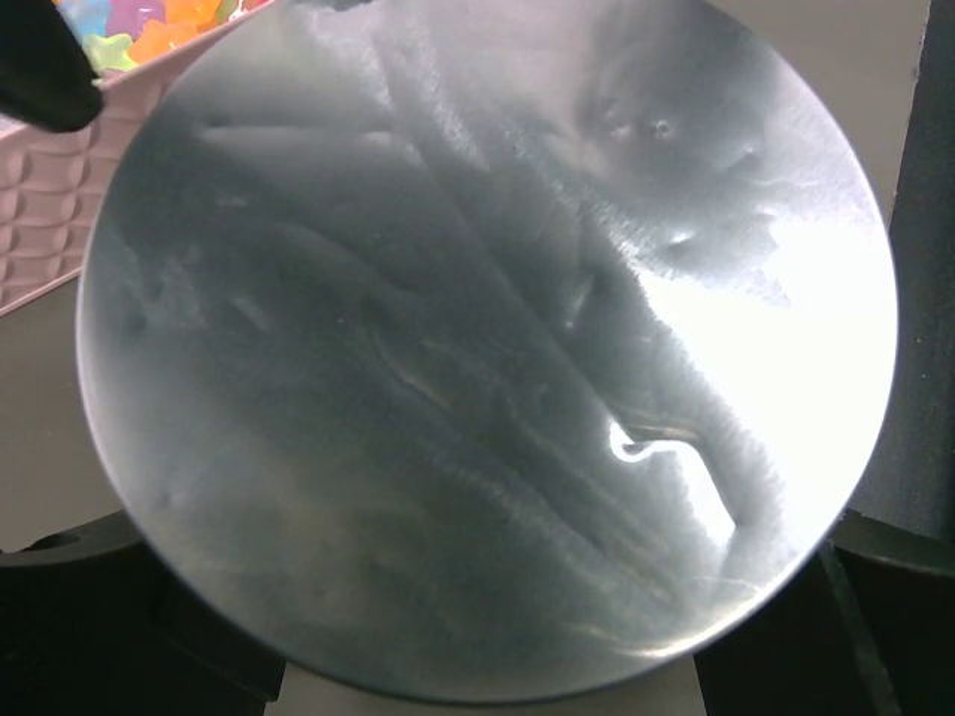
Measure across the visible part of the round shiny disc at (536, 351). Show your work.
Real size ≈ 8.2 cm
Endpoints: (79, 351), (893, 351)
Size in the image = 893 − 79 = 814 px
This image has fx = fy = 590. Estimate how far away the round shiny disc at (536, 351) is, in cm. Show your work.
Distance from the camera = focal length × real size / size in the image = 590 × 8.2 / 814 = 5.9 cm
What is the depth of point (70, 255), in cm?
16.5
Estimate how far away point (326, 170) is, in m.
0.063
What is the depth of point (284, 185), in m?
0.063
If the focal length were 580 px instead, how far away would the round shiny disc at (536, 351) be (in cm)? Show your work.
Distance from the camera = focal length × real size / size in the image = 580 × 8.2 / 814 = 5.8 cm
